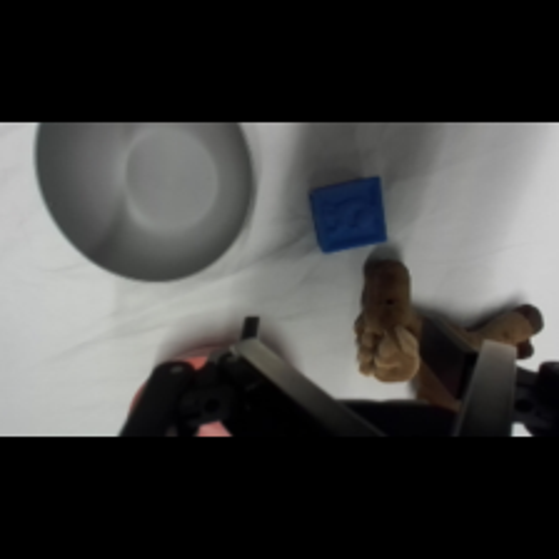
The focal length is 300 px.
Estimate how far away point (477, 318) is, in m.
0.330
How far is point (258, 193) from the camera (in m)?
0.302
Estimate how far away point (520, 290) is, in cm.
32.1
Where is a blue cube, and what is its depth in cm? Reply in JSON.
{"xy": [348, 215], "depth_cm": 26.0}
